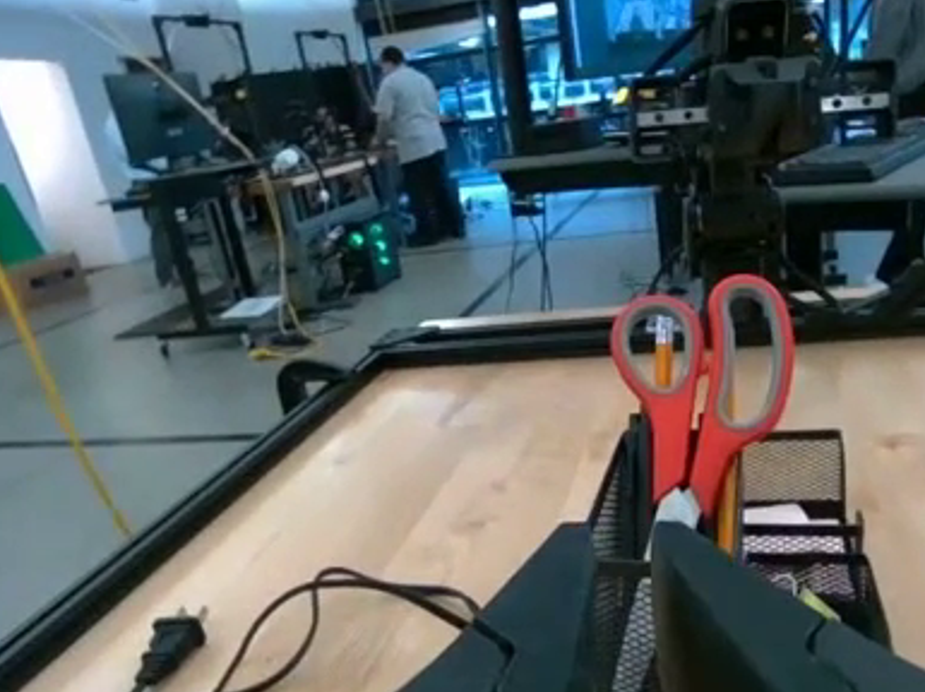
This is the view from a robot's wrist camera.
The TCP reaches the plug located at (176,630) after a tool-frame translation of 206 mm to the left, 195 mm down and 251 mm forward.
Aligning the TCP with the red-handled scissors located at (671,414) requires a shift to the right.
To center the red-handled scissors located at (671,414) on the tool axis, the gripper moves 42 mm to the right and 54 mm down.
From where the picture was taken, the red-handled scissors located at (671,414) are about 319 mm away.
